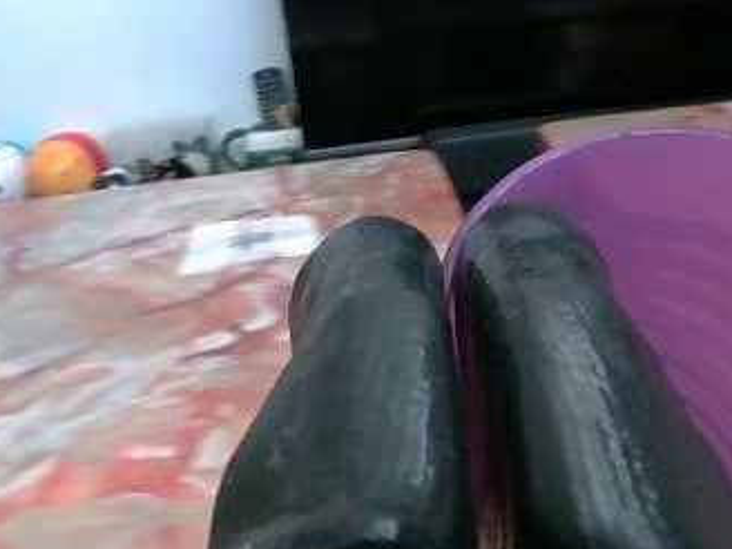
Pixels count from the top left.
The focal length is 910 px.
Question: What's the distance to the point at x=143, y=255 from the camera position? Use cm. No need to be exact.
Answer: 68 cm.

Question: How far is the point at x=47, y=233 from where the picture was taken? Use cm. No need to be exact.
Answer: 76 cm.

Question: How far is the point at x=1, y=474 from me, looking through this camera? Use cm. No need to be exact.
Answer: 42 cm.

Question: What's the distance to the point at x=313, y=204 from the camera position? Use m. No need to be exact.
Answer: 0.75 m.

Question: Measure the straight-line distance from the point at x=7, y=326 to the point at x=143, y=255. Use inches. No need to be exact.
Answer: 5 in.

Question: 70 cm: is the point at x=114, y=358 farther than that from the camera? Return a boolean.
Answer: False

